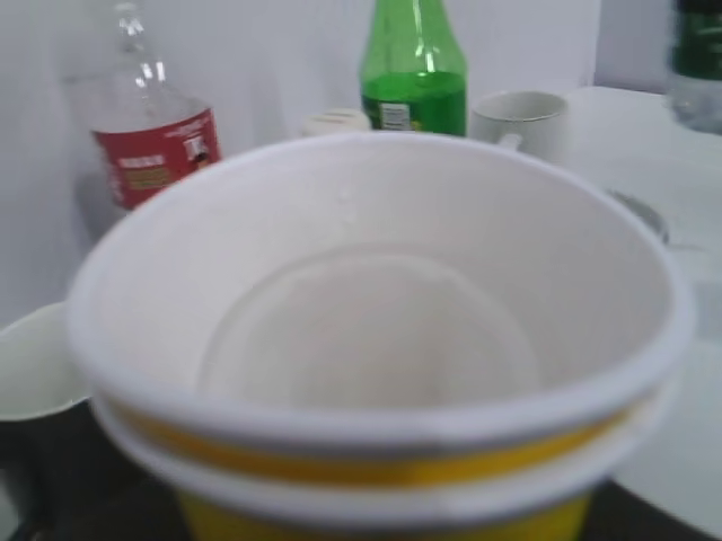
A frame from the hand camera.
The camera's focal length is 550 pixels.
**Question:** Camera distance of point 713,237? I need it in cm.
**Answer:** 41.6

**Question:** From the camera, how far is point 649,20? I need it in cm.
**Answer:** 70.0

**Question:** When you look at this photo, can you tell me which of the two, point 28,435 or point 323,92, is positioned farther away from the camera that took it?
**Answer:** point 323,92

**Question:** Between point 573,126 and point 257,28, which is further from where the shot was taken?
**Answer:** point 573,126

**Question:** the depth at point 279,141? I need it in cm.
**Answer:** 46.3

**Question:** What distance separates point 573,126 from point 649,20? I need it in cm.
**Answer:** 19.4

